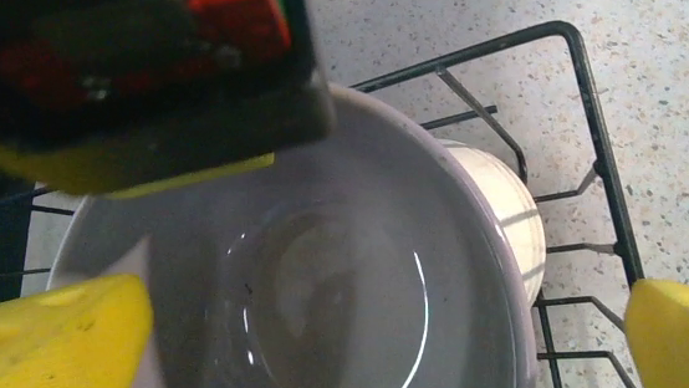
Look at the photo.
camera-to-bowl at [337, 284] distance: 0.15 m
